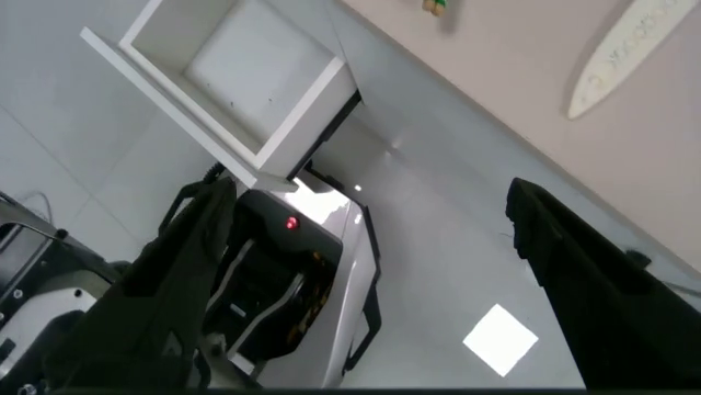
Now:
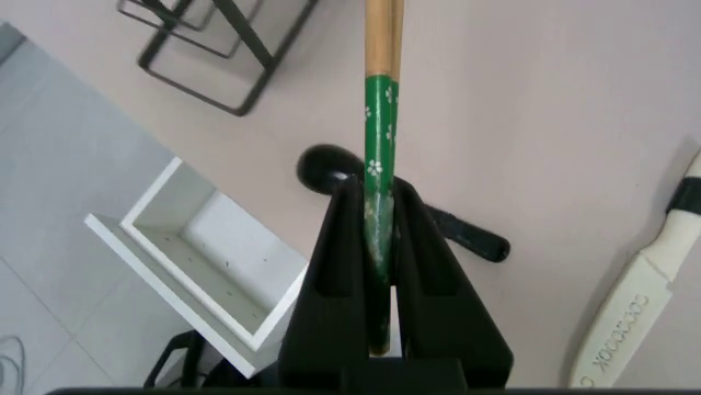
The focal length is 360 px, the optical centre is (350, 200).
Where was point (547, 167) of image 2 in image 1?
out of view
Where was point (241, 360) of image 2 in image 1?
[246, 173]
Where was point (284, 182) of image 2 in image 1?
out of view
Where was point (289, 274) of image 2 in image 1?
[294, 114]
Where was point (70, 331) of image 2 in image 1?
[89, 191]
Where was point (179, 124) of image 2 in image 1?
out of view
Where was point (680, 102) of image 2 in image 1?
out of view
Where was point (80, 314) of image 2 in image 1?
[96, 175]
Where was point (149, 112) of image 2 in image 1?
out of view
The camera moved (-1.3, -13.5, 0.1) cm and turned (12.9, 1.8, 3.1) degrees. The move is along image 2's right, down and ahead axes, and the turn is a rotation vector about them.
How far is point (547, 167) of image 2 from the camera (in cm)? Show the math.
Match in image 1: out of view, so can't triangulate
Estimated depth ≈ 25.7 cm
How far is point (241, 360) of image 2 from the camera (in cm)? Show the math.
Match in image 1: (246, 173)
Lens distortion: small
With the camera's turn undone = (246, 173) rotated by (-12.9, -1.8, -3.1) degrees = (233, 261)
Parallax in y = 261 - 360 = -99 px
Pixels from centre = 261 - 200 = 61 px
Depth = (focal length × move down - pixels from centre × move ahead) / parallax = (360 × (-13.5) - 61 × 0.1) / (-99) = (-4860 - 6.1) / (-99) = -4866.1 / (-99) = 49.2 cm
